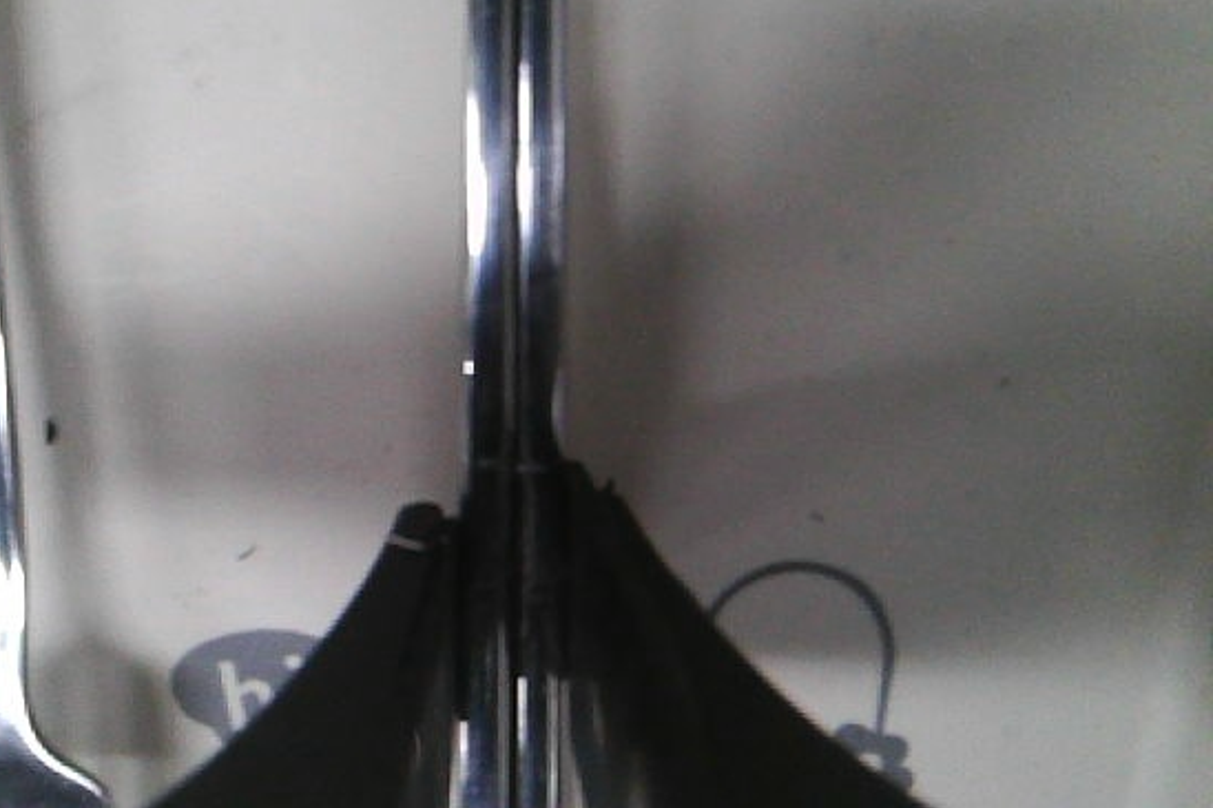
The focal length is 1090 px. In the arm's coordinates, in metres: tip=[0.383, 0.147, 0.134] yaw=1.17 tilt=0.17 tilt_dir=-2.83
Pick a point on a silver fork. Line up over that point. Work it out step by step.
Silver fork: pixel (5, 791)
Where the gripper would land: (530, 562)
Offset right in the image ≈ -0.062 m
Offset up in the image ≈ -0.026 m
Image right, in the arm's axes = (cos(yaw), sin(yaw)) = (cos(1.17), sin(1.17)) = (0.390, 0.921)
Image up, in the arm's axes = (-sin(yaw), cos(yaw)) = (-0.921, 0.390)
Move = offset right × image right + offset up × image up = -0.062 × (0.390, 0.921) + (-0.026) × (-0.921, 0.390) = (0.000, -0.067) m
New position = tip + move = (0.383, 0.147) + (0.000, -0.067) = (0.383, 0.080) m
Distance to move = √(0.000² + (-0.067)²) = 0.067 m
Lined up already (within 0.02 m)? 0.067 ≥ 0.02, so no
